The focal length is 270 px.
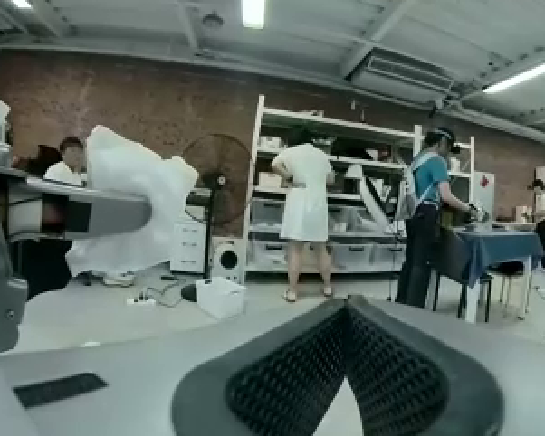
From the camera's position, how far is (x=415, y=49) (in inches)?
99.77

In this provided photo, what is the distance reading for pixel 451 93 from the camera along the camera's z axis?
309.3 centimetres

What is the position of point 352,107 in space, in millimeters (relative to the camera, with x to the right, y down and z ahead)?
(962, -1377, 3117)

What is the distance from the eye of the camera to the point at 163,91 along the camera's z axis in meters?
3.274

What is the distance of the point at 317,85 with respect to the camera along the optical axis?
3.365 metres

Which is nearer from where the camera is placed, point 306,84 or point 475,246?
point 475,246

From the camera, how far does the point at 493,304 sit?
212.3 centimetres

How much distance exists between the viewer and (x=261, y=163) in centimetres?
327.2

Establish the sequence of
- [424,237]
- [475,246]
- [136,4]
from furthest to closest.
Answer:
[136,4] > [424,237] > [475,246]

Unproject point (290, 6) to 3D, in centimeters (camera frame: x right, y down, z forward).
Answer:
(7.5, -211.4, 226.9)

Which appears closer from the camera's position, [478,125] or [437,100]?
[437,100]

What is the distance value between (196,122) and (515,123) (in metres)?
5.097

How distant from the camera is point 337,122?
2.828 meters

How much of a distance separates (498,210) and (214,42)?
17.440 feet

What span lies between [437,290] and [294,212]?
4.702ft

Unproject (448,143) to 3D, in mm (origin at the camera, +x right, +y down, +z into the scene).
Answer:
(1348, -550, 1764)

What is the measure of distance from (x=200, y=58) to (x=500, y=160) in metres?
5.135

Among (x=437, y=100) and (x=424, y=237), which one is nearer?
(x=424, y=237)

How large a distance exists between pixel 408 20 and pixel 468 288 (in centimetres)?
260.4

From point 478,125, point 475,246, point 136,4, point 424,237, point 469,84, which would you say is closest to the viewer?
point 475,246

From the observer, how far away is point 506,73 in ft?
7.435

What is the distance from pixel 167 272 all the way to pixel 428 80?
3.832m

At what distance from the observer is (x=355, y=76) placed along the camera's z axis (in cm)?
311.5
